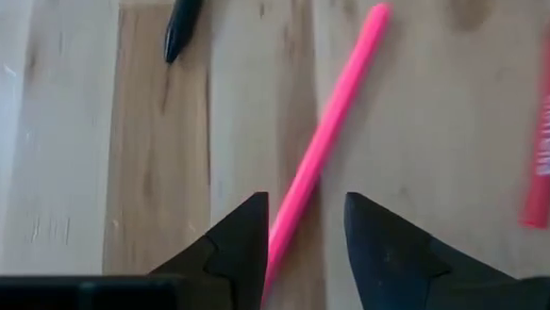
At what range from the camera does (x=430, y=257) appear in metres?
0.07

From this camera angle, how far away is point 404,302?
6.7cm

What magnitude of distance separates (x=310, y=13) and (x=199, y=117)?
0.07 meters

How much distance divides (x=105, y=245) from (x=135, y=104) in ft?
0.20

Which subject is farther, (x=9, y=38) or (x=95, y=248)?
(x=9, y=38)

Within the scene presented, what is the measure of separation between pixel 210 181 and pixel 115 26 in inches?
3.36

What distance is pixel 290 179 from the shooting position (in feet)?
0.45

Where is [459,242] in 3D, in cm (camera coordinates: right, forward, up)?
(6.8, 12.6, -3.2)

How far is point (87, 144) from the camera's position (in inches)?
5.87

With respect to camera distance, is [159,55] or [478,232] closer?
[478,232]

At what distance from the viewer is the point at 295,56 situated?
145 millimetres

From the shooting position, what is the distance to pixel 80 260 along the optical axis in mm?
141

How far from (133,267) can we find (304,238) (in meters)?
0.07

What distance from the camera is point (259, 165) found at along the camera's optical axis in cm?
13.9

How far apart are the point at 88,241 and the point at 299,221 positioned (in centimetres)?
8.7

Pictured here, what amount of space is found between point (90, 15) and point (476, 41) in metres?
0.17

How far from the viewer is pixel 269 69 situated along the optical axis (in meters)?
0.14

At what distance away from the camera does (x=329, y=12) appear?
0.480 ft

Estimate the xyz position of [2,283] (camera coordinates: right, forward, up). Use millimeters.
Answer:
(-27, 35, -13)

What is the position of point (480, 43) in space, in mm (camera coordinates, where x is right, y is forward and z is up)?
(84, 137, 45)
